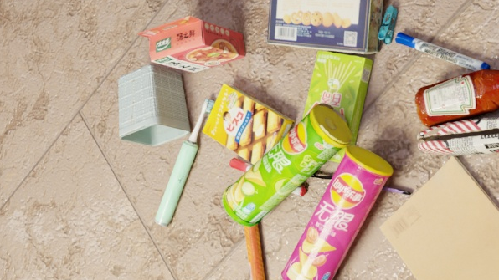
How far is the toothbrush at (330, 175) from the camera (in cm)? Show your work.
Opposite edges: (314, 174), (412, 192)
Physical span across the line of sight ≈ 14.4 cm
Span in the image = √((412 − 314)² + (192 − 174)²) = 100 px
Focal length ≈ 770 px
Depth = focal length × physical span / span in the image = 770 × 14.4 / 100 = 110.9 cm
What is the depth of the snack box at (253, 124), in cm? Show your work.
Opposite edges: (215, 98), (283, 135)
Physical span across the line of sight ≈ 12.1 cm
Span in the image = √((283 − 215)² + (135 − 98)²) = 77 px
Depth = focal length × physical span / span in the image = 770 × 12.1 / 77 = 121.0 cm
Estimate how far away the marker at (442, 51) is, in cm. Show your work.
Opposite edges: (395, 36), (487, 69)
Physical span across the line of sight ≈ 13.4 cm
Span in the image = √((487 − 395)² + (69 − 36)²) = 98 px
Depth = focal length × physical span / span in the image = 770 × 13.4 / 98 = 105.3 cm
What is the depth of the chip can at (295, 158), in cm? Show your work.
Opposite edges: (231, 219), (340, 116)
Physical span across the line of sight ≈ 21.5 cm
Span in the image = √((340 − 231)² + (219 − 116)²) = 150 px
Depth = focal length × physical span / span in the image = 770 × 21.5 / 150 = 110.4 cm
